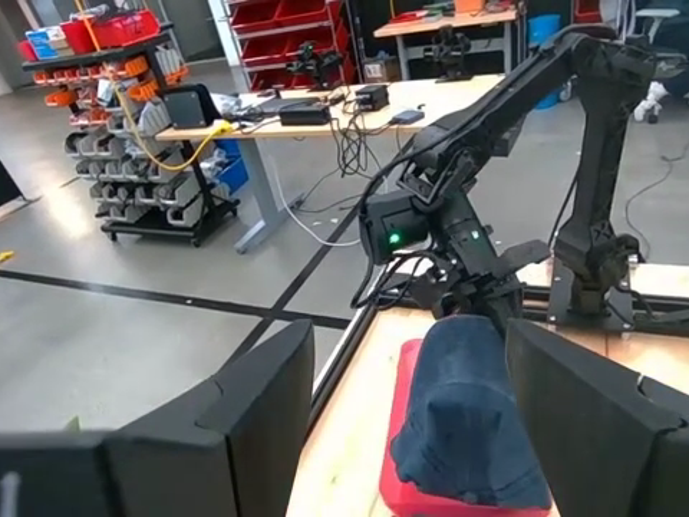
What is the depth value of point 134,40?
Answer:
261.7 centimetres
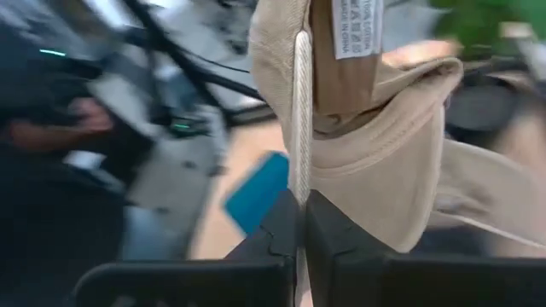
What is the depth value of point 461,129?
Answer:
44.8 centimetres
